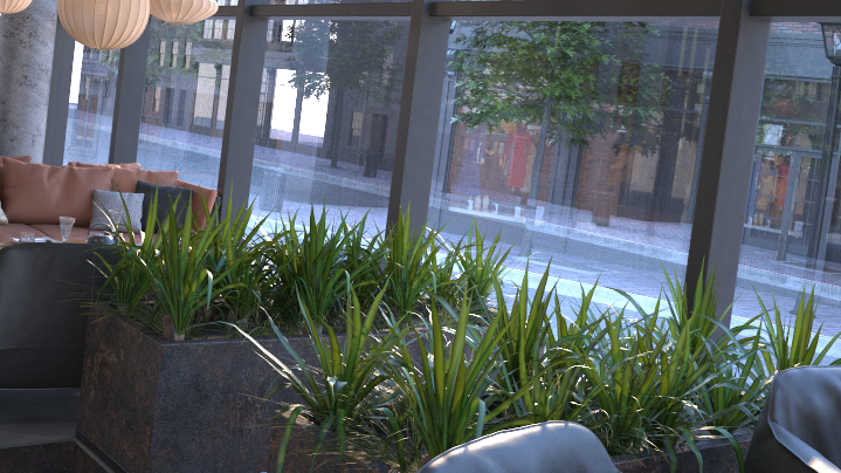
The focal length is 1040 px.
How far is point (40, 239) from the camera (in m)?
5.89
